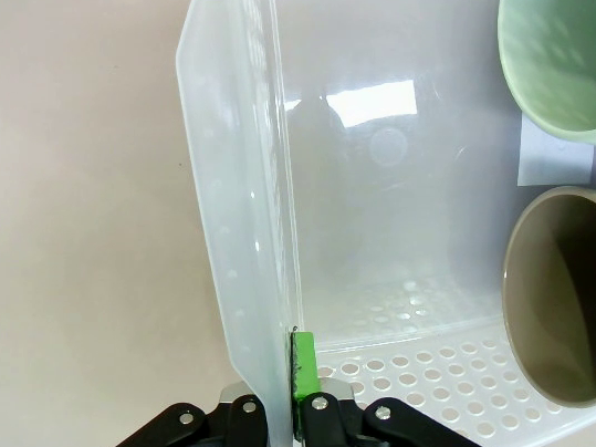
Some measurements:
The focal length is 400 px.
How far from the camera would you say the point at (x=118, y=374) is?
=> 9.6 inches
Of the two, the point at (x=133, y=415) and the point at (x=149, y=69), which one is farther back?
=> the point at (x=133, y=415)
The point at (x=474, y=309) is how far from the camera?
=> 9.6 inches
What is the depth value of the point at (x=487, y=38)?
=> 7.2 inches
